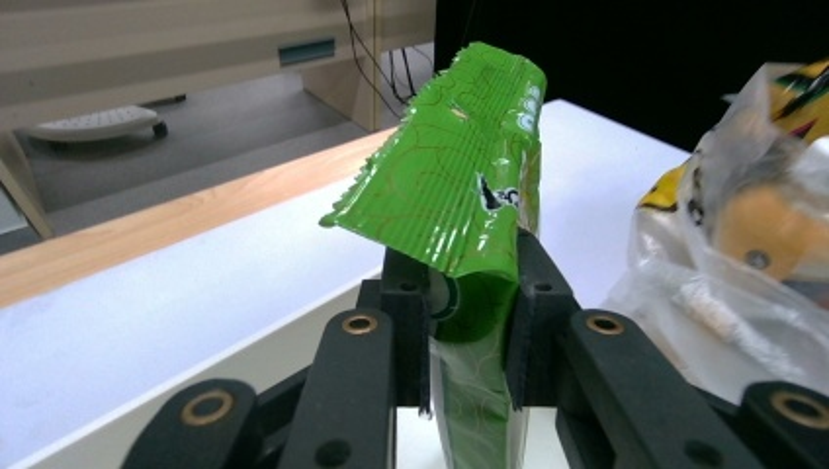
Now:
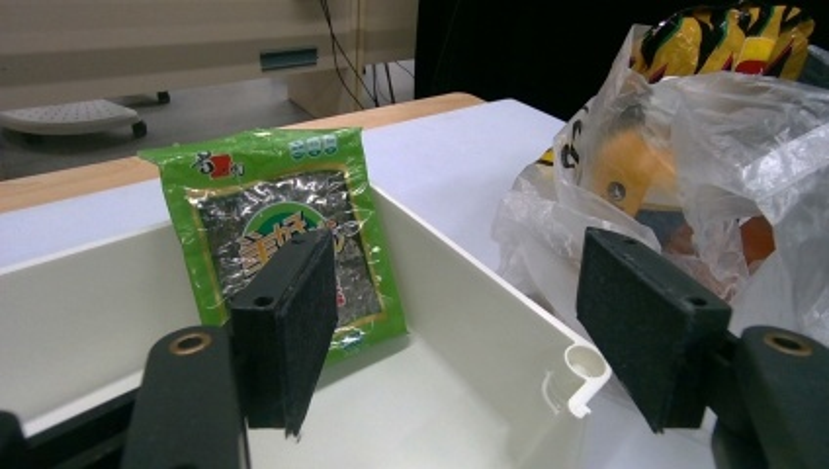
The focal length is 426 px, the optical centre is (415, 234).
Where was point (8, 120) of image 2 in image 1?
[33, 129]
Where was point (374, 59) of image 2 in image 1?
[391, 45]
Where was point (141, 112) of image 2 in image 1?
[160, 112]
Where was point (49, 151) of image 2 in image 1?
[75, 158]
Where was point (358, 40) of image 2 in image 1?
[375, 27]
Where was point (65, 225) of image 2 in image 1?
[155, 285]
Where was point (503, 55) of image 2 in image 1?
[526, 35]
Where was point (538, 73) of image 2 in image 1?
[564, 53]
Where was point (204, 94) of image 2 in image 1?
[219, 89]
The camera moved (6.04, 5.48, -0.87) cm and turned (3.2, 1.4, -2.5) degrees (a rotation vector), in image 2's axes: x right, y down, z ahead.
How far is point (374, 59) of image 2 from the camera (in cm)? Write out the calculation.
In image 1: (391, 45)
Lens distortion: small
Corrected for the turn = (391, 45) rotated by (-3.2, -1.4, 2.5) degrees = (389, 72)
Shift in x = 389 - 374 = 15 px
Pixels from centre = 389 - 415 = -26 px
Depth = (focal length * move right - pixels from centre * move ahead) / shift = (426 * 6.04 - (-26) * (-0.87)) / 15 = (2573.04 - 22.62) / 15 = 2550.42 / 15 = 170.0 cm
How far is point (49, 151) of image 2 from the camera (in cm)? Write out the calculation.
In image 1: (75, 158)
Lens distortion: small
Corrected for the turn = (75, 158) rotated by (-3.2, -1.4, 2.5) degrees = (64, 166)
Shift in x = 64 - 49 = 15 px
Pixels from centre = 64 - 415 = -351 px
Depth = (focal length * move right - pixels from centre * move ahead) / shift = (426 * 6.04 - (-351) * (-0.87)) / 15 = (2573.04 - 305.37) / 15 = 2267.67 / 15 = 151.2 cm
